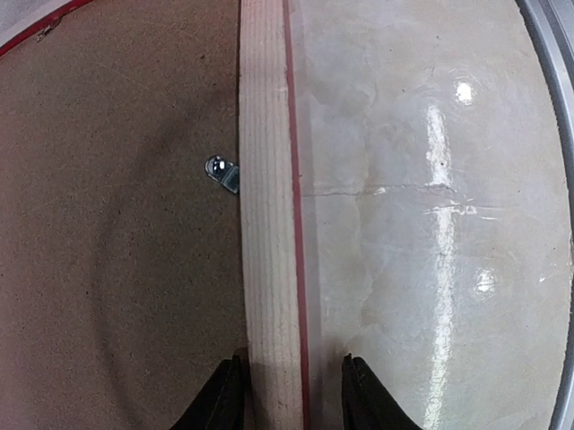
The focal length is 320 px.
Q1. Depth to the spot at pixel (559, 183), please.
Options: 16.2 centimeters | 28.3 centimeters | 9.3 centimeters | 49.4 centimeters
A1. 9.3 centimeters

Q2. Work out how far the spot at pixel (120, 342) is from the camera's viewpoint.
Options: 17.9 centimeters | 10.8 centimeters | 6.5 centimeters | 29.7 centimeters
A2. 10.8 centimeters

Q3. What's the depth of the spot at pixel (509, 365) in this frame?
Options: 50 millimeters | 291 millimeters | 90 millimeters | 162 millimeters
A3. 90 millimeters

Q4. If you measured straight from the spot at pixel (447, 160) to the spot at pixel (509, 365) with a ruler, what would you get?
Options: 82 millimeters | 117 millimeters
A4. 82 millimeters

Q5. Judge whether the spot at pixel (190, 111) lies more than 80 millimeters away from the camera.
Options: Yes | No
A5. Yes

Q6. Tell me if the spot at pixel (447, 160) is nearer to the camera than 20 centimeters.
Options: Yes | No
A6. Yes

